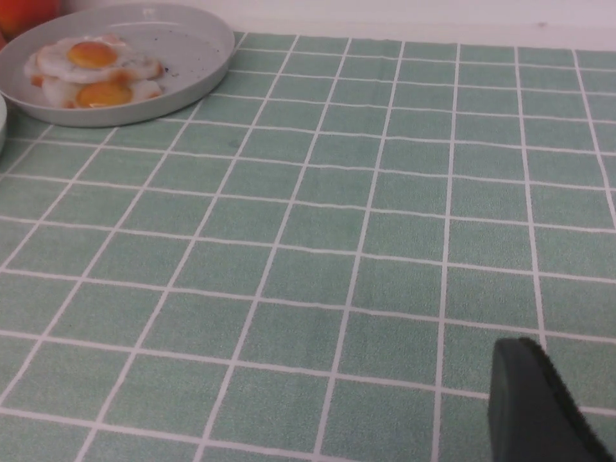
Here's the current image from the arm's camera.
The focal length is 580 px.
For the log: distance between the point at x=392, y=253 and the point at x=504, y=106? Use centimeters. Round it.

About 18 cm, straight-line.

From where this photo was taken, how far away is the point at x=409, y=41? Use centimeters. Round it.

About 52 cm.

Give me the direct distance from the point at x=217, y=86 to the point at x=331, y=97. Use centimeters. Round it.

approx 9 cm

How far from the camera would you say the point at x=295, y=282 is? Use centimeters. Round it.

31 cm, roughly.

